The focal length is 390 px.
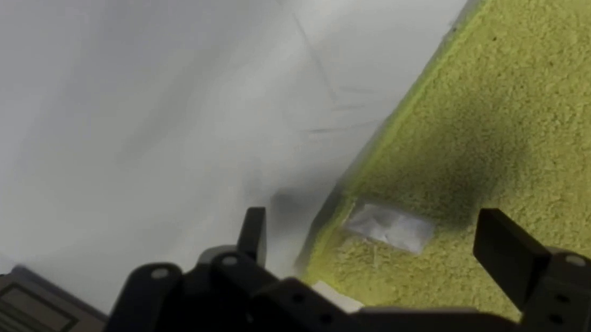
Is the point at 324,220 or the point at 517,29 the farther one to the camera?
the point at 324,220

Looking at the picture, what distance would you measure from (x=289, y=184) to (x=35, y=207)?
0.129m

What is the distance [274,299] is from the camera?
0.090 meters

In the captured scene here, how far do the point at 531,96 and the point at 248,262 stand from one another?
13.2 cm

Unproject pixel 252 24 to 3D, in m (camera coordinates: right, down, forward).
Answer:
(-0.018, -0.060, 0.167)

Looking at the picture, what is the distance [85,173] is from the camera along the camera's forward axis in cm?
19.1

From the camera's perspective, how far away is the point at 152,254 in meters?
0.198

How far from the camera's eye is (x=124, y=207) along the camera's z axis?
193mm

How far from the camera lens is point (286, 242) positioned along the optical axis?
0.188 metres

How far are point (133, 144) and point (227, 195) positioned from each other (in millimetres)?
50

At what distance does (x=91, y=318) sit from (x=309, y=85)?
0.533 ft

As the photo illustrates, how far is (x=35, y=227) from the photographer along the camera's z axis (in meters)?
0.201

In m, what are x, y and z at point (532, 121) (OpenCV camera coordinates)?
(0.098, -0.018, 0.161)

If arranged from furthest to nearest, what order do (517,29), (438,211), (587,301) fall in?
(438,211), (517,29), (587,301)

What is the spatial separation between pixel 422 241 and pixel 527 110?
7.1 centimetres

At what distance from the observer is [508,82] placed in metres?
0.159

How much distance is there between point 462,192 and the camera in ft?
0.567

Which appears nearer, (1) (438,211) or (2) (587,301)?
(2) (587,301)

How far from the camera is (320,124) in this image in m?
0.174

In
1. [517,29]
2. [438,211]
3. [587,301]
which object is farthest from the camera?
[438,211]

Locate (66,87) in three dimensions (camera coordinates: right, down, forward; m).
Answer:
(-0.105, -0.036, 0.181)

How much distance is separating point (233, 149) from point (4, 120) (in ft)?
0.365

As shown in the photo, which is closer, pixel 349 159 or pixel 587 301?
pixel 587 301
